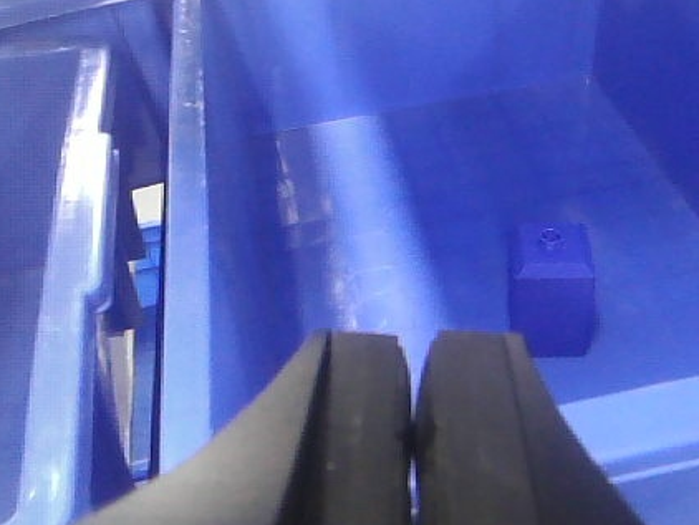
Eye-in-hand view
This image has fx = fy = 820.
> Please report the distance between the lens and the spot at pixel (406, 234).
about 59.3 cm
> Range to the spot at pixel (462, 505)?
about 8.0 cm
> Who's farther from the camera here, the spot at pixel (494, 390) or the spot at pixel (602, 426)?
the spot at pixel (602, 426)
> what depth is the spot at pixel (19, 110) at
about 52.1 cm
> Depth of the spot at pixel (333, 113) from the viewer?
about 69.8 cm
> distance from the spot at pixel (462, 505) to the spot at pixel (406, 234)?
about 51.6 cm
